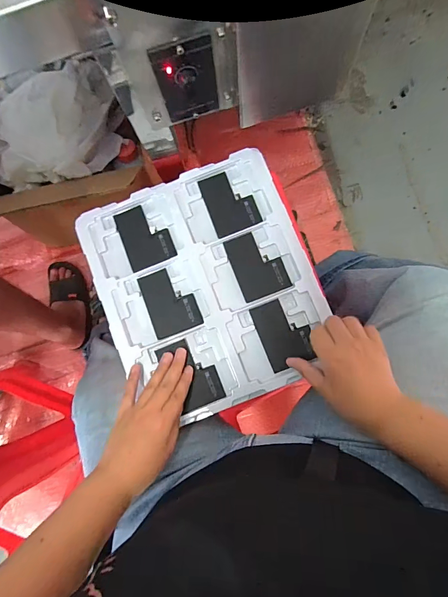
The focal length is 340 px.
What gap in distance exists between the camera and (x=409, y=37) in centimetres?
101.6

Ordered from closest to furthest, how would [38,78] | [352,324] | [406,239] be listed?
[352,324] < [38,78] < [406,239]

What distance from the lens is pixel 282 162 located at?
0.98 m

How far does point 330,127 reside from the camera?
0.99 meters

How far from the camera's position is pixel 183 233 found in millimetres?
468

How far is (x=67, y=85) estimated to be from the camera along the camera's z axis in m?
0.65

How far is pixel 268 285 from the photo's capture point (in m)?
0.46

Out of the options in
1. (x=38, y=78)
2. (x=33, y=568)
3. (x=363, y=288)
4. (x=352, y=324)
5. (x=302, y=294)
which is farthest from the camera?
(x=38, y=78)

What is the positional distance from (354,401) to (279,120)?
0.90 m

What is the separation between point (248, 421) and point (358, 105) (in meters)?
0.95

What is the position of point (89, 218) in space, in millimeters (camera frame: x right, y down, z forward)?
(-189, -113, 477)

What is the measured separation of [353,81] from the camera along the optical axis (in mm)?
1042

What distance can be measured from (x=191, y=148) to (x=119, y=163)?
0.23 m

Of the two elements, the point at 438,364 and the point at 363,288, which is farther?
the point at 363,288

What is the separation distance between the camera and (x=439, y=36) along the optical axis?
100.5cm

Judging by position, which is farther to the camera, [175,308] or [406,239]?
[406,239]

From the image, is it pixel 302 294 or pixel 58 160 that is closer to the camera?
pixel 302 294

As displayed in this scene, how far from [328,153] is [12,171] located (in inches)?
32.02

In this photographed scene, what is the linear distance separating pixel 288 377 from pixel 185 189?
0.29 metres

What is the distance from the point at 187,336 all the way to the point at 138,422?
0.412ft

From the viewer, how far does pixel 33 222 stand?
2.833 feet

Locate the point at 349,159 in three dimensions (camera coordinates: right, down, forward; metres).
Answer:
(0.365, -0.405, 0.992)

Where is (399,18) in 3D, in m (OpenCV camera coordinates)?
(0.526, -0.840, 1.018)
